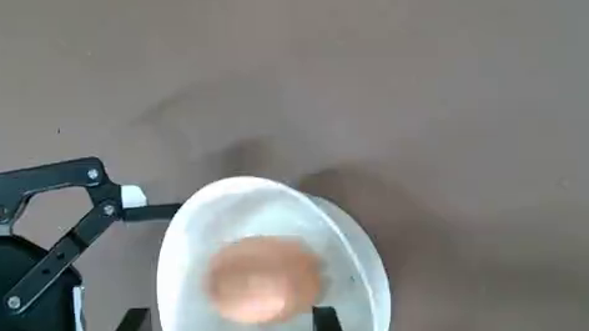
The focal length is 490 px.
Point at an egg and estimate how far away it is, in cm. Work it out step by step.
Pixel: (260, 280)
Edges: (206, 287), (321, 273)
Apparent span = √((321 - 206)² + (287 - 273)²) = 116 px
Real span ≈ 5.4 cm
Distance from the camera = focal length · real span / apparent span = 490 · 5.4 / 116 = 22.8 cm
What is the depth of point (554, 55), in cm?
18.0
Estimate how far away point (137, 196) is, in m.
0.236
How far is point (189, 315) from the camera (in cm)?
23.5
